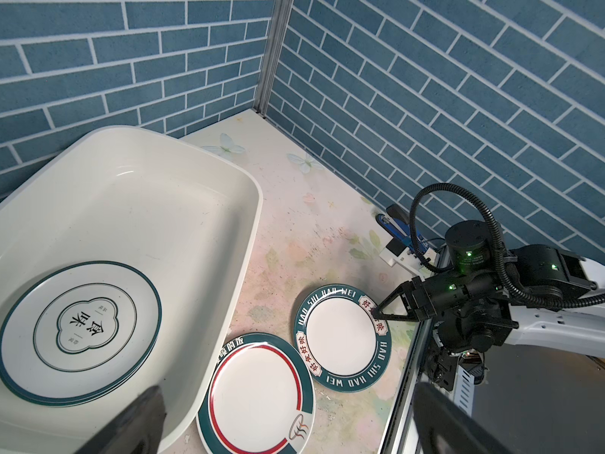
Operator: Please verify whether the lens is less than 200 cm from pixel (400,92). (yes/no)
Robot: yes
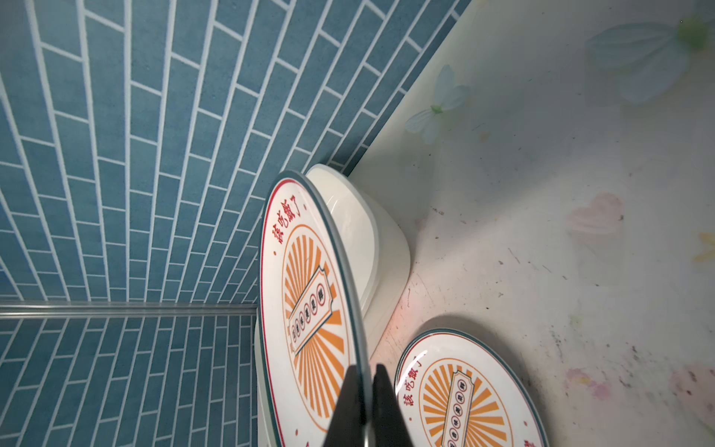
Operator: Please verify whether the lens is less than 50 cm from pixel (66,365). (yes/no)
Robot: no
